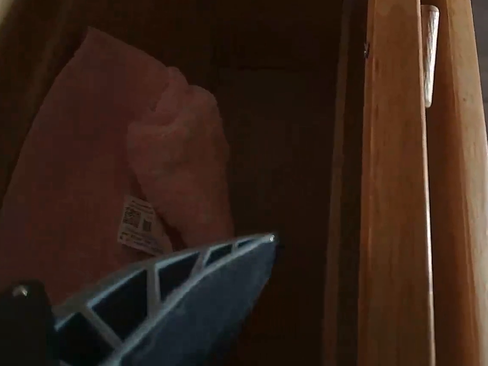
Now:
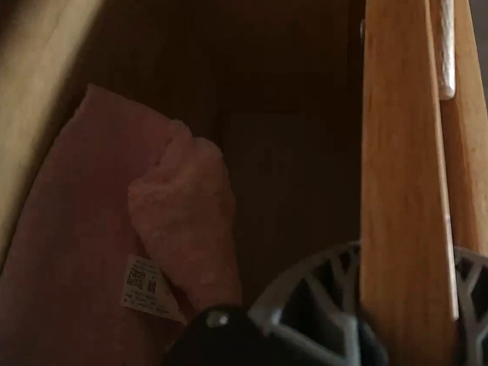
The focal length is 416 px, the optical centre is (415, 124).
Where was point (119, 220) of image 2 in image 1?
[116, 159]
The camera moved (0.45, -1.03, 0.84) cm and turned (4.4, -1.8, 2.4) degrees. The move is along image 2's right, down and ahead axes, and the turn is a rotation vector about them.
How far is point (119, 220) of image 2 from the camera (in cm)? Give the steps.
Same point in image 1: (116, 159)
Lens distortion: too large to triangulate
Depth ≈ 23.3 cm
